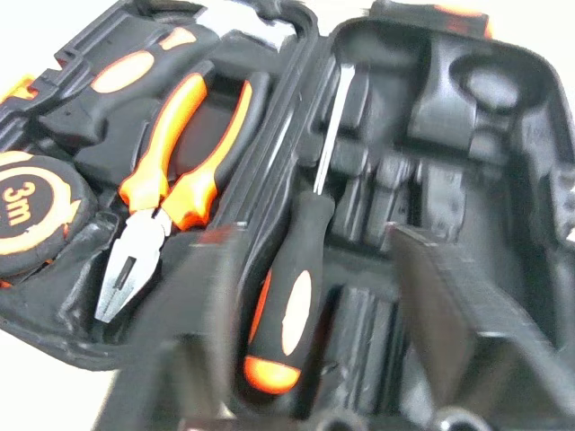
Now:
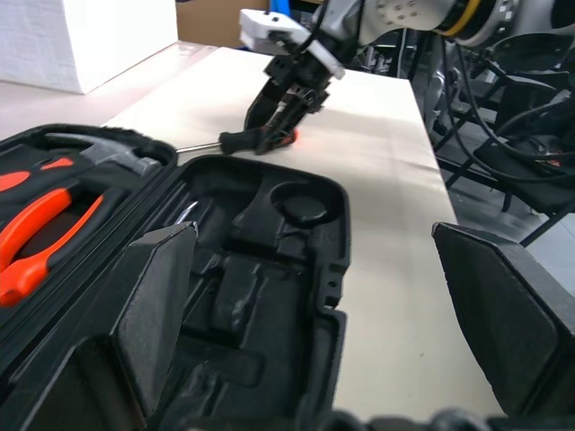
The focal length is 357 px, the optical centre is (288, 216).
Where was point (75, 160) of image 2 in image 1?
[196, 33]
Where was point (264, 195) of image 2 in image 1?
[440, 73]
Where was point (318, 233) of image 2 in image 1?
[524, 129]
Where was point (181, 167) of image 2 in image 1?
[329, 38]
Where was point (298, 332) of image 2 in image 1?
[514, 260]
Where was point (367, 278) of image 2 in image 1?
out of view
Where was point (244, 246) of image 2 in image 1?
[427, 146]
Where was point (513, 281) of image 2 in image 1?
on the gripper
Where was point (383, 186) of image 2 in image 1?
out of view
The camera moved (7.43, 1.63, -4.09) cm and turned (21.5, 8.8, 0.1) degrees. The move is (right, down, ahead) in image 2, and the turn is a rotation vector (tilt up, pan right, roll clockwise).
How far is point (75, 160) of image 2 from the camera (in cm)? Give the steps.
Match in image 1: (196, 33)
Lens distortion: small
Corrected for the turn = (196, 33) rotated by (-21.5, -8.8, -0.1) degrees = (148, 176)
Parallax in x = 148 - 75 = 73 px
Pixels from centre = 148 - 288 = -140 px
Depth = (focal length * move right - pixels from centre * move ahead) / parallax = (357 * 7.43 - (-140) * (-4.09)) / 73 = (2652.51 - 572.6) / 73 = 2079.91 / 73 = 28.5 cm
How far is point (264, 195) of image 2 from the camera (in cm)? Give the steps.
Match in image 1: (440, 73)
Lens distortion: small
Corrected for the turn = (440, 73) rotated by (-21.5, -8.8, -0.1) degrees = (370, 217)
Parallax in x = 370 - 264 = 106 px
Pixels from centre = 370 - 288 = 82 px
Depth = (focal length * move right - pixels from centre * move ahead) / parallax = (357 * 7.43 - 82 * (-4.09)) / 106 = (2652.51 - (-335.38)) / 106 = 2987.89 / 106 = 28.2 cm
